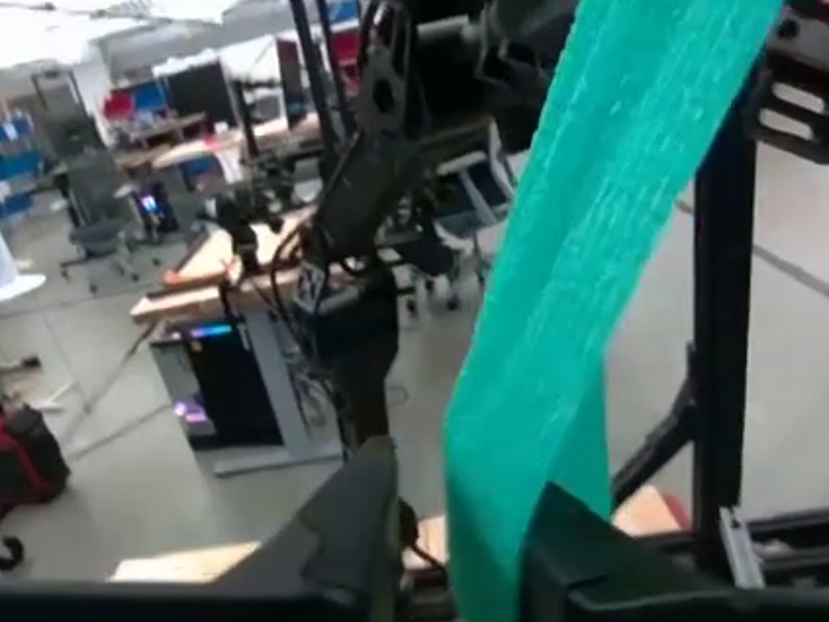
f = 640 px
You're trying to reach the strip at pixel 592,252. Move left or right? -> Right.
